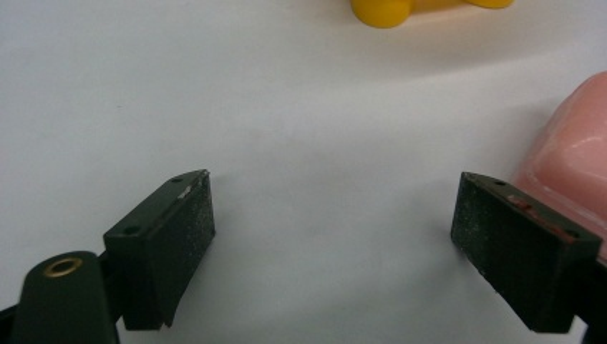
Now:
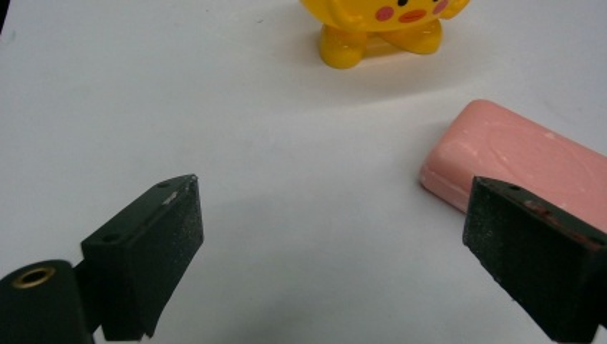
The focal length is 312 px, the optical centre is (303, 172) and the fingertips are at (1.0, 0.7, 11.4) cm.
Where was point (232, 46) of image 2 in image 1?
out of view
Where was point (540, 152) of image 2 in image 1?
out of view
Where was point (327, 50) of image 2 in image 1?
[362, 3]
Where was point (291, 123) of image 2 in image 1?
[316, 105]
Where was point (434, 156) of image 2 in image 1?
[553, 164]
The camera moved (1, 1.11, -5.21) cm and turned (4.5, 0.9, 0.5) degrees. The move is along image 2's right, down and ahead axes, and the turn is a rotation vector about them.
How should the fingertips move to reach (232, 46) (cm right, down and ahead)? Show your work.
In image 1: out of view, so can't triangulate
Depth by eye ≈ 21.8 cm
Right of the camera = (x − centre x) × depth / focal length = (232 − 303) × 21.8 / 312 = -5.0 cm
Down from the camera = (y − centre y) × depth / focal length = (46 − 172) × 21.8 / 312 = -8.8 cm
From the fingertips = (right, down, depth) − fingertips = (-5.0, -8.8, 21.8) − (1.0, 0.7, 11.4) = (-6.0, -9.5, 10.4) cm
Is that point where the fingertips would close? no
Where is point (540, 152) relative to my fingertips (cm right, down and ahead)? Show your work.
In image 1: out of view, so can't triangulate
Depth by eye ≈ 13.6 cm
Right of the camera = (x − centre x) × depth / focal length = (540 − 303) × 13.6 / 312 = 10.3 cm
Down from the camera = (y − centre y) × depth / focal length = (152 − 172) × 13.6 / 312 = -0.9 cm
From the fingertips = (right, down, depth) − fingertips = (10.3, -0.9, 13.6) − (1.0, 0.7, 11.4) = (9.3, -1.6, 2.2) cm
Is that point where the fingertips would close? no
